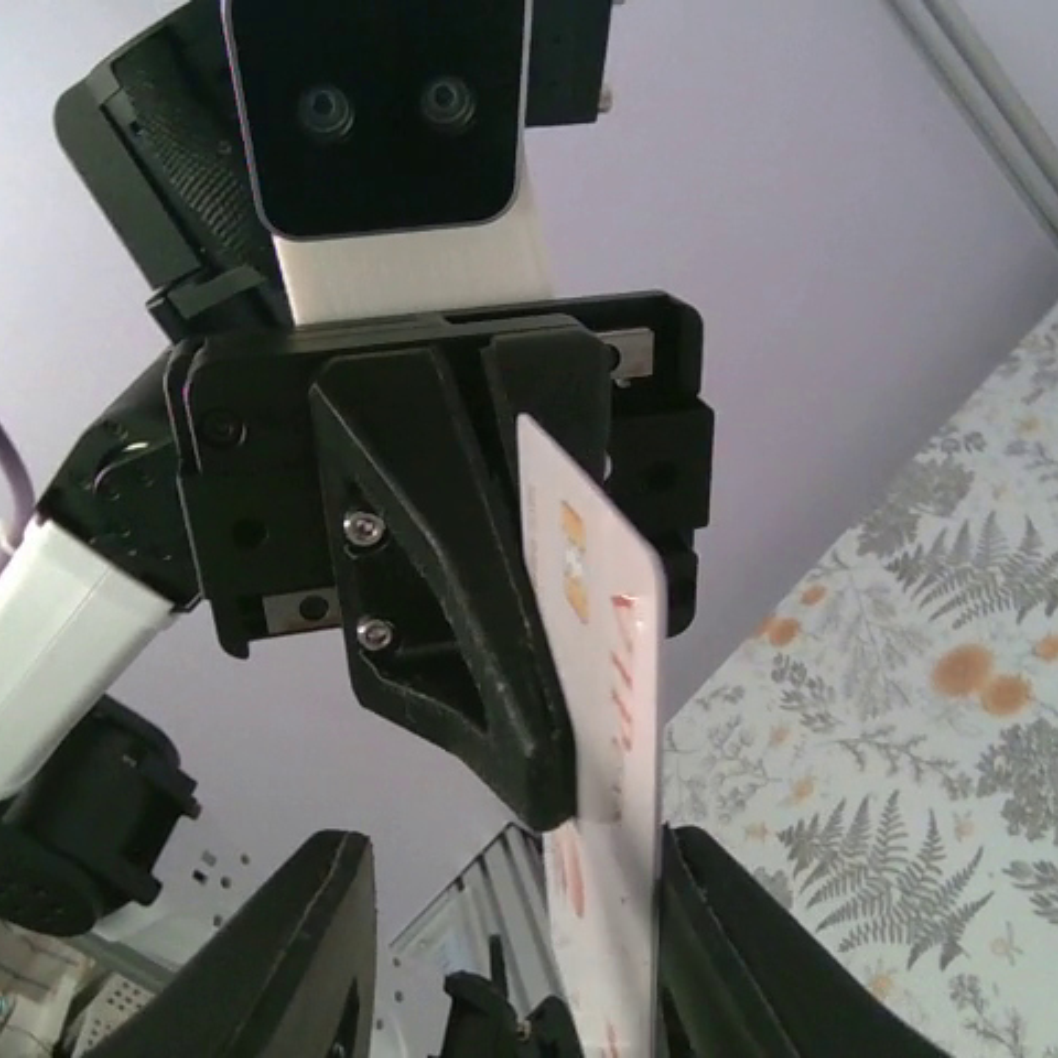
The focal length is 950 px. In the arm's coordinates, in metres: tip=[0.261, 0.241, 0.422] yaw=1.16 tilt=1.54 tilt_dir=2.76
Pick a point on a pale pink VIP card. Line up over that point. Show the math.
Pale pink VIP card: pixel (598, 578)
Going straight down, the gripper lands at: (605, 938)
Gap right in the picture ≈ 0.024 m
Gap up in the picture ≈ 0.013 m
Picture right, in the arm's axes = (cos(yaw), sin(yaw)) = (cos(1.16), sin(1.16)) = (0.399, 0.917)
Picture up, in the arm's axes = (-sin(yaw), cos(yaw)) = (-0.917, 0.399)
Move = gap right · picture right + gap up · picture up = 0.024 · (0.399, 0.917) + 0.013 · (-0.917, 0.399) = (-0.002, 0.027) m
Goal = tip + move = (0.261, 0.241) + (-0.002, 0.027) = (0.259, 0.268) m
Length of the move = √((-0.002)² + 0.027²) = 0.027 m
Lined up before moving (within 0.02 m)? 0.027 ≥ 0.02, so no
